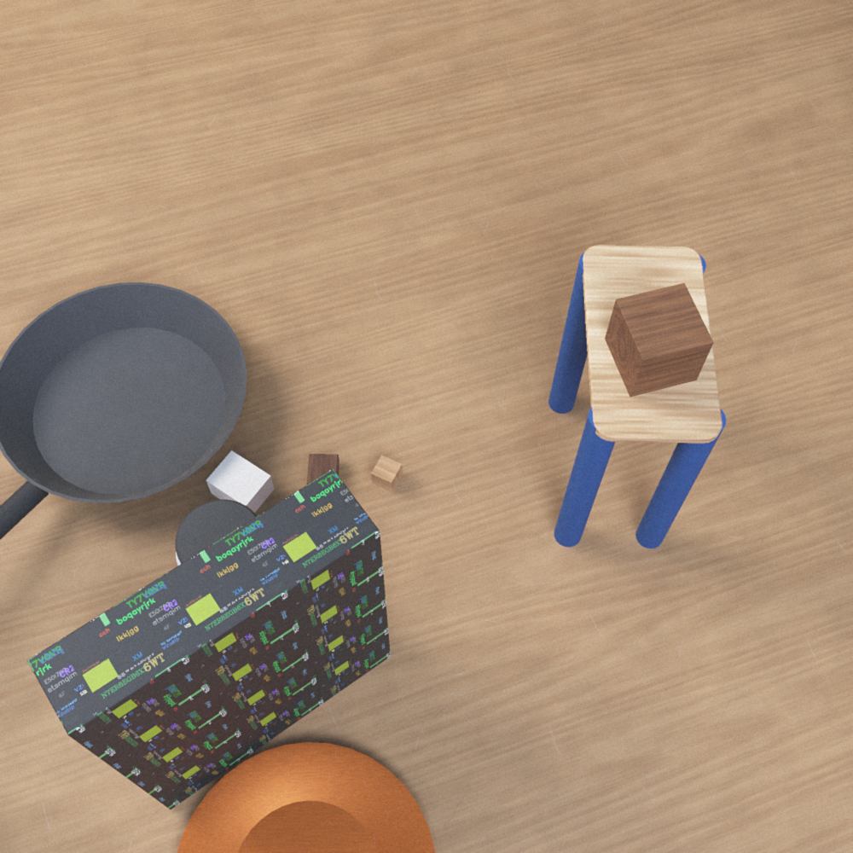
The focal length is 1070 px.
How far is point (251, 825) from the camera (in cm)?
86.0
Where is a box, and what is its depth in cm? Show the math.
Location: (226, 645)
Edge pixels: (82, 745), (381, 557)
Span in the image = sqrt((381 - 82)^2 + (745 - 557)^2) = 353 px
Real span ≈ 21.8 cm
Depth = focal length * real span / span in the image = 1070 * 21.8 / 353 = 66.1 cm
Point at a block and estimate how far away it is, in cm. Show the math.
Location: (240, 482)
Edge pixels: (216, 468), (264, 500)
Span in the image = sqrt((264 - 216)^2 + (500 - 468)^2) = 58 px
Real span ≈ 5.3 cm
Depth = focal length * real span / span in the image = 1070 * 5.3 / 58 = 97.8 cm
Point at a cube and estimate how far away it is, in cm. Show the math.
Location: (658, 339)
Edge pixels: (609, 351), (705, 327)
Span in the image = sqrt((705 - 609)^2 + (351 - 327)^2) = 99 px
Real span ≈ 7.4 cm
Depth = focal length * real span / span in the image = 1070 * 7.4 / 99 = 80.0 cm
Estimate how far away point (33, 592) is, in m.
0.956
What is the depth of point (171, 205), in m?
1.162
